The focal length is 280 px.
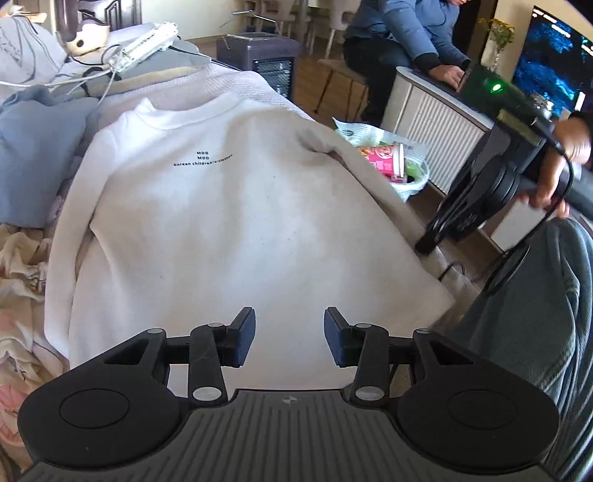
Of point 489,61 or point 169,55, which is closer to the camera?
point 169,55

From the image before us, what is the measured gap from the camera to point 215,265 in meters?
0.231

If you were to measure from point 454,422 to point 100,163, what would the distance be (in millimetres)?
324

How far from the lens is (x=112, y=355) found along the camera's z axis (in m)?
0.069

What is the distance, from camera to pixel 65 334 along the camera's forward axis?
14.9 cm

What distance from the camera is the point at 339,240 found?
0.846ft

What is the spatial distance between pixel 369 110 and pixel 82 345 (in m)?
1.136

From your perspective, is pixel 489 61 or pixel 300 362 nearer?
pixel 300 362

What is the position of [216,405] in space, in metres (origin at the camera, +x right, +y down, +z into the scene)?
(-0.017, 0.038, 0.057)

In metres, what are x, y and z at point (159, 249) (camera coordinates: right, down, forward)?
(-0.110, 0.001, 0.222)

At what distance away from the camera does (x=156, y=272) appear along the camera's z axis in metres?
0.211

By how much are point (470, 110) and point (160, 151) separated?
694 mm

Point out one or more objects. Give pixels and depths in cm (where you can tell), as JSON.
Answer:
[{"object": "crumpled floral garment", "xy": [18, 267]}, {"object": "blue garment", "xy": [33, 156]}, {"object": "heater", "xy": [267, 63], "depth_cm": 82.9}, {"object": "white sweatshirt", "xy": [222, 208], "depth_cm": 26.6}, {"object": "seated person", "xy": [407, 41], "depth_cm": 62.1}]

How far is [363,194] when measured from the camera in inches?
11.35

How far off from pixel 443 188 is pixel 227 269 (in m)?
0.674

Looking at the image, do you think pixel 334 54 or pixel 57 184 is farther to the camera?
pixel 334 54

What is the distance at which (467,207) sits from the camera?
177mm

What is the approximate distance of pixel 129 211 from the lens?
22.5 cm
